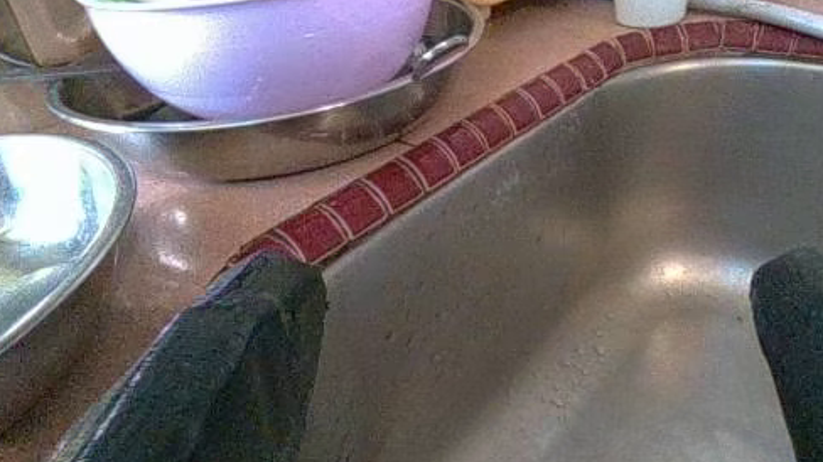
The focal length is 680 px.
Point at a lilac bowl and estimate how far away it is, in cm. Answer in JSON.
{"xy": [299, 21], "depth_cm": 22.4}
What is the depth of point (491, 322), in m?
0.291
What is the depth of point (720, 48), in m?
0.324
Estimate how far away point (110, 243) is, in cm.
15.8
